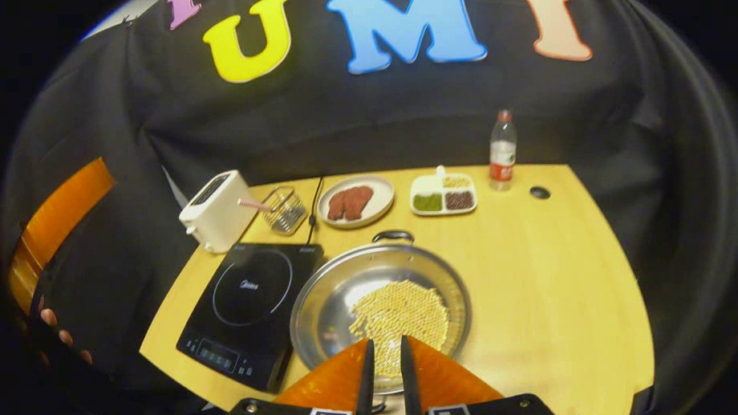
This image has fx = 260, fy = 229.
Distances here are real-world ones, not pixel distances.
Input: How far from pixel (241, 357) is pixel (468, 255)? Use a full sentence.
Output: Taking depth into account, pixel (468, 255) and pixel (241, 357) are 19.0 in apart.
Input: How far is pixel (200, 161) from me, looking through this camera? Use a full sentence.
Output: The distance between the lens and pixel (200, 161) is 31.0 in.
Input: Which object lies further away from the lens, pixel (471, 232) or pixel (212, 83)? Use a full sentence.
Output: Of the two, pixel (471, 232) and pixel (212, 83), the farther is pixel (212, 83).
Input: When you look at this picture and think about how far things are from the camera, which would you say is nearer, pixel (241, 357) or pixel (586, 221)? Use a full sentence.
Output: Of pixel (241, 357) and pixel (586, 221), the lower depth value goes to pixel (241, 357).
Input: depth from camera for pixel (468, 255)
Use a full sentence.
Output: Pixel (468, 255) lies at roughly 18.8 in from the camera.
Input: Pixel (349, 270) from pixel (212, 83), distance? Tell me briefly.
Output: Straight-line distance, pixel (349, 270) to pixel (212, 83): 29.6 in.
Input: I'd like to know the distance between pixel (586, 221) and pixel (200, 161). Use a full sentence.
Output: The 3D distance between pixel (586, 221) and pixel (200, 161) comes to 47.1 in.
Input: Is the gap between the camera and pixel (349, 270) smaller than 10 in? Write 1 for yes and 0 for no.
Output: 0
